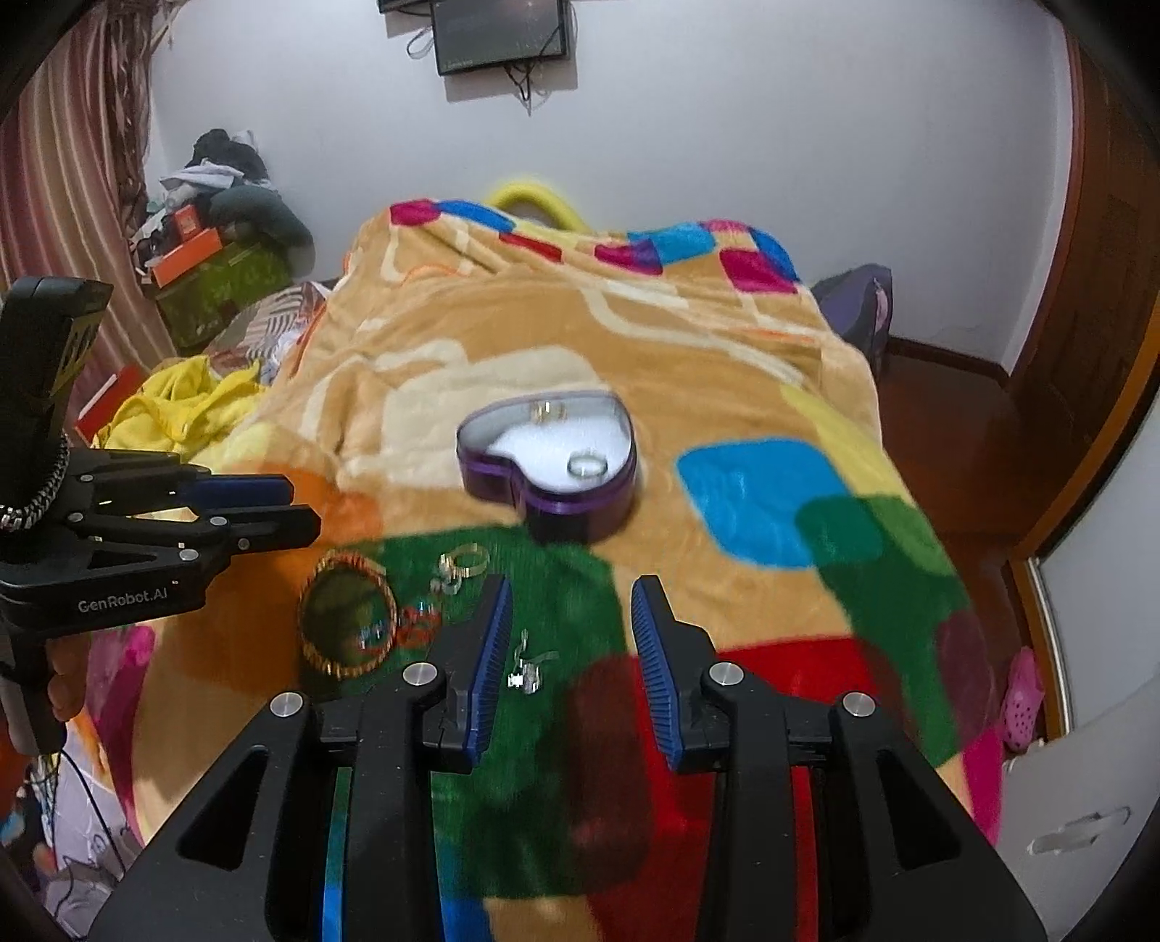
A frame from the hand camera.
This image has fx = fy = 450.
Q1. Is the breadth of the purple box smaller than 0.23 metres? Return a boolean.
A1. True

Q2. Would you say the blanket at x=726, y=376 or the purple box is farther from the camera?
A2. The blanket, by depth.

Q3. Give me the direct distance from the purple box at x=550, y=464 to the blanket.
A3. ~0.169 metres

